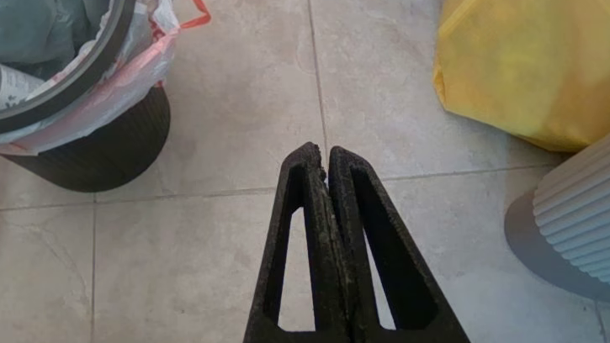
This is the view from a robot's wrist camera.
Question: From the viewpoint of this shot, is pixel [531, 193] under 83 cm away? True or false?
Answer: True

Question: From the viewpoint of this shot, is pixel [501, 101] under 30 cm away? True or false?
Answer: False

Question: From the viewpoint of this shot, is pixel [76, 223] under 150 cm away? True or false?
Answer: True

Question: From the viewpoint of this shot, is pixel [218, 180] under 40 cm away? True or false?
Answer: False

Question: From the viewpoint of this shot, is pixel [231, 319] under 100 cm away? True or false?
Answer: True

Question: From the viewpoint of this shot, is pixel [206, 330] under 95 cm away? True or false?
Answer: True

